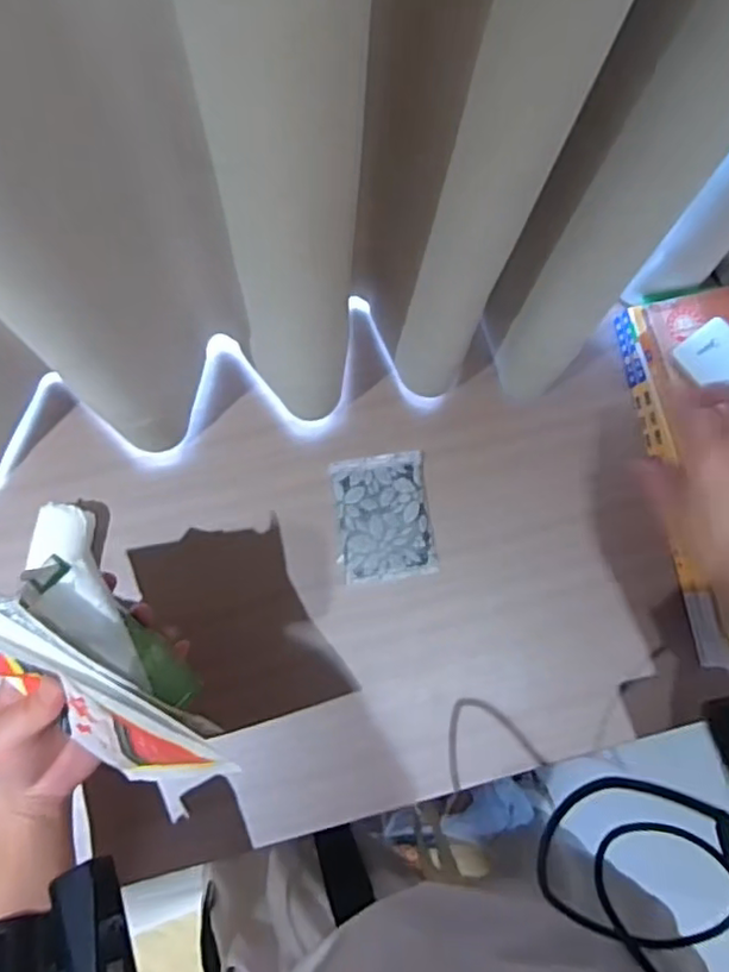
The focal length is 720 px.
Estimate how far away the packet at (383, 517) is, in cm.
58.8
